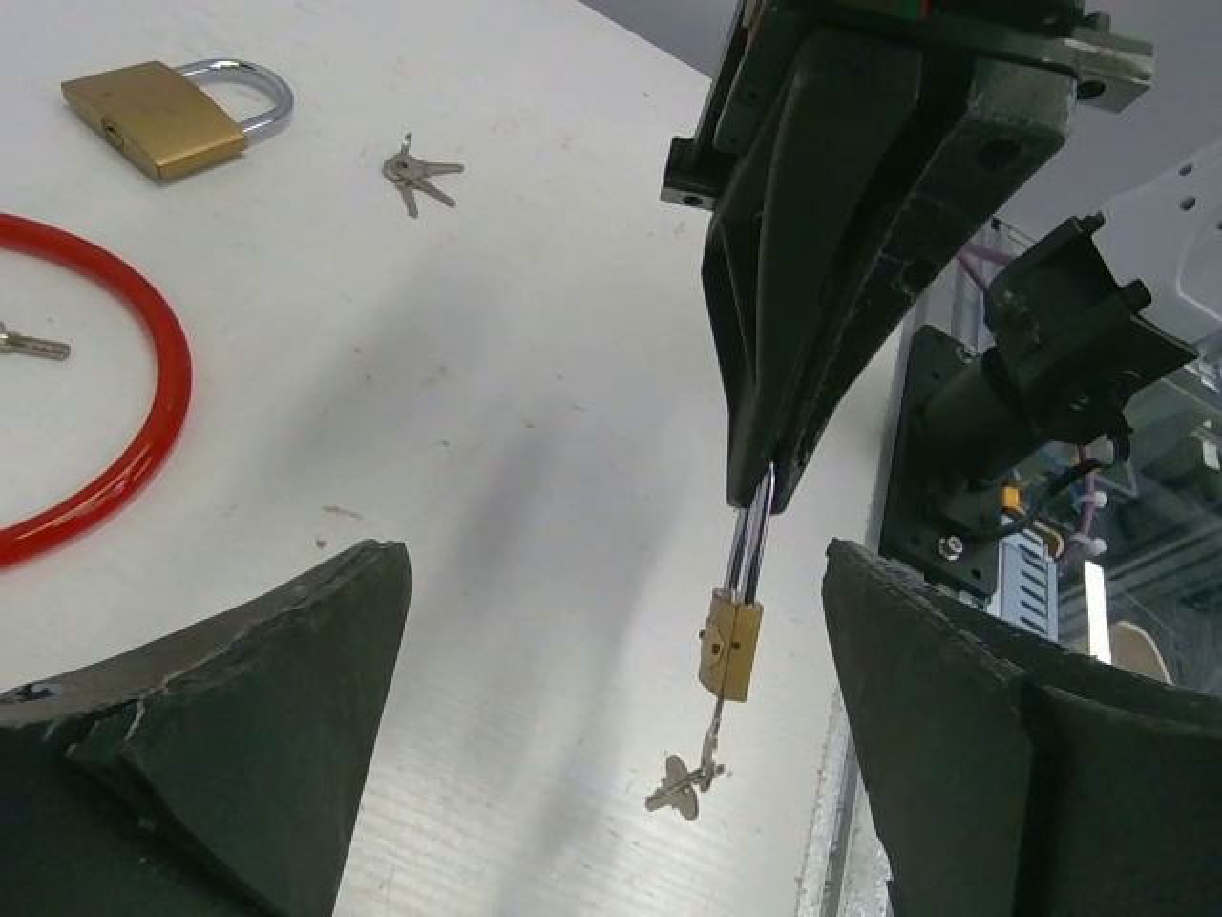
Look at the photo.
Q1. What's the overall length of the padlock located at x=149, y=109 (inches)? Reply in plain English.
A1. In real life, the padlock located at x=149, y=109 is about 3.9 in long.

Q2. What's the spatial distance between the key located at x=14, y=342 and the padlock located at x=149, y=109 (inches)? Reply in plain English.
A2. The key located at x=14, y=342 and the padlock located at x=149, y=109 are 5.7 in apart.

